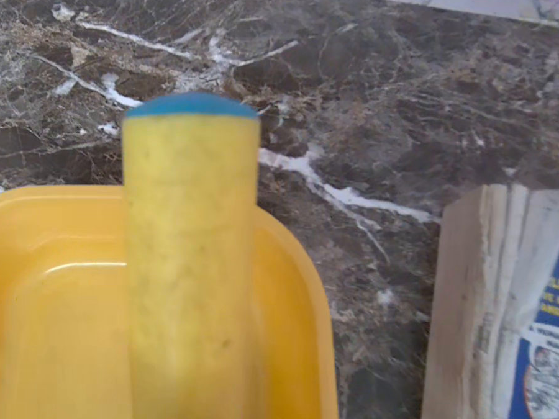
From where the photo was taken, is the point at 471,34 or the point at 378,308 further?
the point at 471,34

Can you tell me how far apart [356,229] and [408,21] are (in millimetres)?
141

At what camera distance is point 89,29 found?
260 millimetres

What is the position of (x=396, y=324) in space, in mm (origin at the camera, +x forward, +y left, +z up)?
(235, -56, -55)

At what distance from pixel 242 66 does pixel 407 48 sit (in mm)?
104

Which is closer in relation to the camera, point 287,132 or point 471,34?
point 287,132

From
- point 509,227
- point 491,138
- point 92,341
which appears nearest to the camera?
point 92,341

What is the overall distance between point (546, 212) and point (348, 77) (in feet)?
0.403

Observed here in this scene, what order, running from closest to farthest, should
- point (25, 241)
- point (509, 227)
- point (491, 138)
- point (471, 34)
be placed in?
point (25, 241), point (509, 227), point (491, 138), point (471, 34)

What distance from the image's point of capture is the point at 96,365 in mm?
192

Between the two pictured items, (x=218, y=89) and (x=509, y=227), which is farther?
(x=218, y=89)

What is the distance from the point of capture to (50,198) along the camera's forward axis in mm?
156

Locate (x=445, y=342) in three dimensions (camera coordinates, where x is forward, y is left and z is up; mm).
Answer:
(224, -75, -59)

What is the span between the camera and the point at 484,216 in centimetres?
22.8

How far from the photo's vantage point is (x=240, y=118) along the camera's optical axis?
0.206ft

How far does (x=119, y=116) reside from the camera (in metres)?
0.244

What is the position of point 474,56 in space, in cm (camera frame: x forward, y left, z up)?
(30.1, -11.4, 8.8)

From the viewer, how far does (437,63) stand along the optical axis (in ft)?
0.967

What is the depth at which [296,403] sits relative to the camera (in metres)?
0.177

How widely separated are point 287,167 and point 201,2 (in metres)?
0.125

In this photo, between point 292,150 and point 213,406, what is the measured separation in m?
0.198

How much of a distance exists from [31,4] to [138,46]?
8.5 centimetres

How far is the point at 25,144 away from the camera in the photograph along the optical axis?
0.226 meters
